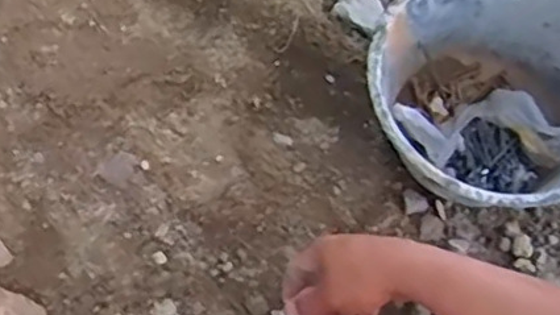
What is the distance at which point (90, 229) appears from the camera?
805 millimetres

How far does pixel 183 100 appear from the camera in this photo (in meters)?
0.866

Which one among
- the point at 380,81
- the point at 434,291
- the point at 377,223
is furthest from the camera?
the point at 377,223

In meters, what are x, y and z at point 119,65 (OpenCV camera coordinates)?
(-0.176, -0.101, 0.862)

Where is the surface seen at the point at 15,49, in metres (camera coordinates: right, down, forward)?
(-0.279, -0.114, 0.832)

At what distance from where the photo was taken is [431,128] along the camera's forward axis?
32.32 inches

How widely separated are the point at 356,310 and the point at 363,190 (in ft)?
0.830

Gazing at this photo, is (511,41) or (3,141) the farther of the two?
(511,41)

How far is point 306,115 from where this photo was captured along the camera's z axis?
915 mm

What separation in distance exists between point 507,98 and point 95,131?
1.477 ft

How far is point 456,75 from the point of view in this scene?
36.47 inches

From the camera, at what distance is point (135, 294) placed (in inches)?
31.14

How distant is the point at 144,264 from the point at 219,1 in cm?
31.8

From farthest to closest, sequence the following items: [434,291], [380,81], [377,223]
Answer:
[377,223] > [380,81] > [434,291]

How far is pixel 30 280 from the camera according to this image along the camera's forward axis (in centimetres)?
80.0

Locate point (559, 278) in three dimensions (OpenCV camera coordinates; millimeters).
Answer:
(317, 137, 879)

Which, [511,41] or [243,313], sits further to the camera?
[511,41]

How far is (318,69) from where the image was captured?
3.020ft

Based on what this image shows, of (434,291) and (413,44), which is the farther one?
(413,44)

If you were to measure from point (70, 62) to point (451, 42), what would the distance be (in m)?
0.453

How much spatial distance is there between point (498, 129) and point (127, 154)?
40.8 cm

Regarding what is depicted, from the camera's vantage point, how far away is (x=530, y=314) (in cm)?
56.6

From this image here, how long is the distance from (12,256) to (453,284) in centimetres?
45.1
